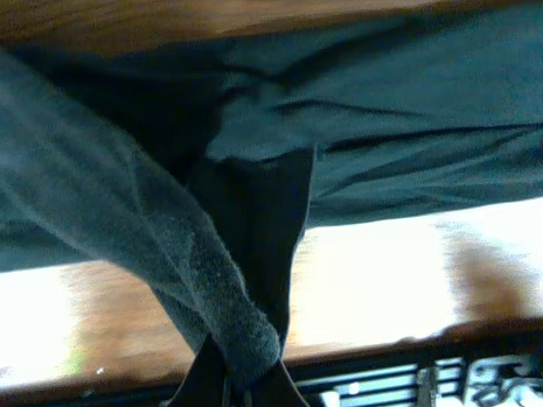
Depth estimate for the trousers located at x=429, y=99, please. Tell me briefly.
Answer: Around 0.288 meters.
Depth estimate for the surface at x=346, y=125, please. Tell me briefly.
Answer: Around 0.282 meters.
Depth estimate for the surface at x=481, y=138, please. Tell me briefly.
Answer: Around 0.307 meters.
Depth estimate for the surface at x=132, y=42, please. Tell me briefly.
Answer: Around 0.246 meters.
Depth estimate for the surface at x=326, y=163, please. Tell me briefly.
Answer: Around 0.289 meters.
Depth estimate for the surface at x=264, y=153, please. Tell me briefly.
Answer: Around 0.282 meters.
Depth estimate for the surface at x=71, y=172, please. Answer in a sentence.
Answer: The surface at x=71, y=172 sits about 0.218 meters away.
